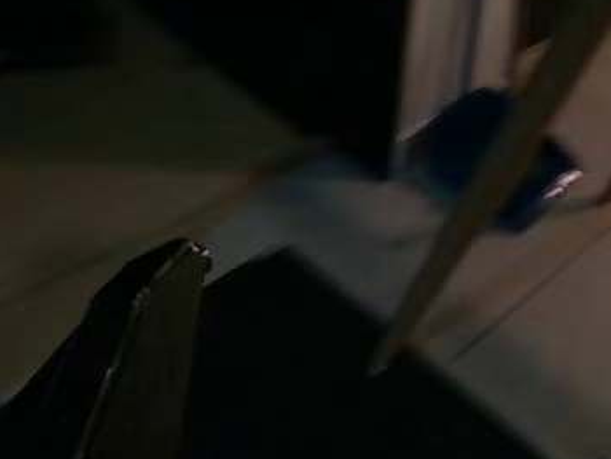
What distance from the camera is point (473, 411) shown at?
3.321 feet

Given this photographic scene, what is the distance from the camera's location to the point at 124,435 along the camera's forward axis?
78 millimetres

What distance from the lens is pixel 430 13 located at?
1.186m

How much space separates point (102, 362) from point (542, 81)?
27.56 inches

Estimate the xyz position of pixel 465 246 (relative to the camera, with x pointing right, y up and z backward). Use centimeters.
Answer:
(19.7, -2.1, -87.3)

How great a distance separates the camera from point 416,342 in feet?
3.621

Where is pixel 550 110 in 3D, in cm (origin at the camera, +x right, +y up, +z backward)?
(25.7, 12.4, -72.4)

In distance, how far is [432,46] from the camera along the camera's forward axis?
124.0 centimetres

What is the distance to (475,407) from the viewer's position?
3.340ft

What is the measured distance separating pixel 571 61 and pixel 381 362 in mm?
535

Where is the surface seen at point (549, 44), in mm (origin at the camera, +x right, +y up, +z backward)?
(239, 181, -675)

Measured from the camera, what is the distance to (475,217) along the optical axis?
835 millimetres

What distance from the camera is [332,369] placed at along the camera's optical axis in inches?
41.31

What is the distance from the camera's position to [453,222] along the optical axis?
0.860 metres

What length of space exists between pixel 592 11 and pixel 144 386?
0.652 meters
